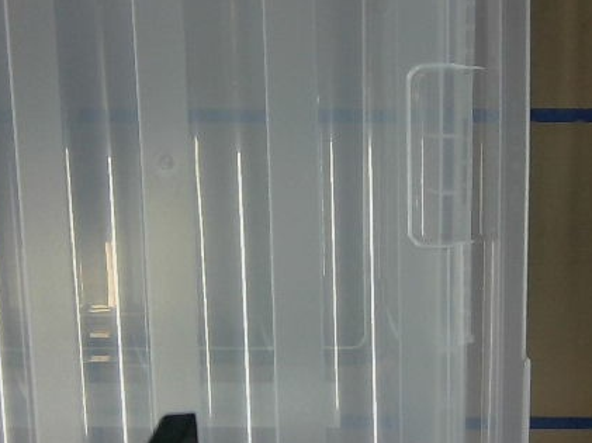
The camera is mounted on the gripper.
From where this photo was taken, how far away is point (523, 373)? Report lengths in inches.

12.4 in

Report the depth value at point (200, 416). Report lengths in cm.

36.1 cm

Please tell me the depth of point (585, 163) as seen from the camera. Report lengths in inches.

18.6 in

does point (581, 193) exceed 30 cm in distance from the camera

Yes

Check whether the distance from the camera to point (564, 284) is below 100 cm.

Yes

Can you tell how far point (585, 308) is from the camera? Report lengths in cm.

49.1 cm

